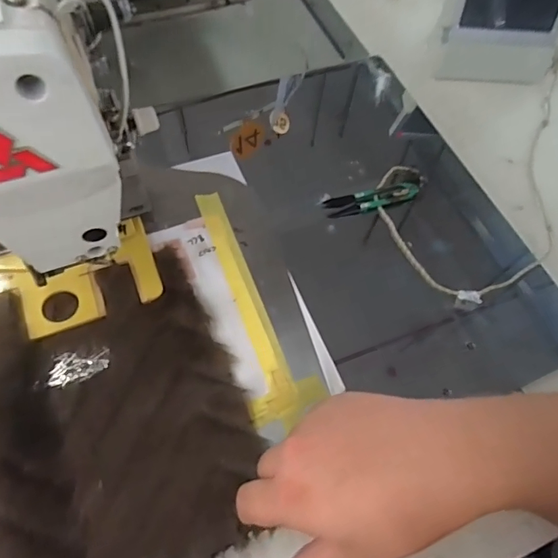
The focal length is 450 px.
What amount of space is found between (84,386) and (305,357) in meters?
0.194

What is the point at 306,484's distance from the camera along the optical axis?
0.242 meters

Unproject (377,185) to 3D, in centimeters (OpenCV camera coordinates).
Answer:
(11.3, -10.7, 50.9)

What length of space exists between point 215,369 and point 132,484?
10.8 centimetres

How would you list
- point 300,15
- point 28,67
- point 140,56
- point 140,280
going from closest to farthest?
1. point 28,67
2. point 140,280
3. point 140,56
4. point 300,15

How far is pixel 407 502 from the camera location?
0.223 m

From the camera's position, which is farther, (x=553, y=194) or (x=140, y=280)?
(x=553, y=194)

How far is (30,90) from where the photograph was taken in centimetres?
22.6

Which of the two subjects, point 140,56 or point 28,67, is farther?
point 140,56

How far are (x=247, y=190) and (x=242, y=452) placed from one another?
27.4 centimetres

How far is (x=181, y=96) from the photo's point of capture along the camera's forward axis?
1.913ft

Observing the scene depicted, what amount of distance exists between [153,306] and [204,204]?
129 mm

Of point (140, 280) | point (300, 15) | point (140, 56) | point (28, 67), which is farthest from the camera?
point (300, 15)

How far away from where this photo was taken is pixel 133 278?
1.394 feet

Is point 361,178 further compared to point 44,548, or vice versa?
point 361,178

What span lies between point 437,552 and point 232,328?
25.1 centimetres

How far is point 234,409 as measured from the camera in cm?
37.4

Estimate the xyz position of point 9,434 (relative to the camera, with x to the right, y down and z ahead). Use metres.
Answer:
(-0.211, 0.122, 0.350)

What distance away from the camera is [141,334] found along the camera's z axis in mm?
402

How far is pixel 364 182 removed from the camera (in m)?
0.513

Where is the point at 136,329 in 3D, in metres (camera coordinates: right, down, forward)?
(-0.129, 0.046, 0.404)

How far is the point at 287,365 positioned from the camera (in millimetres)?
404

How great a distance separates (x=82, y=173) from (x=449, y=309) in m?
0.351
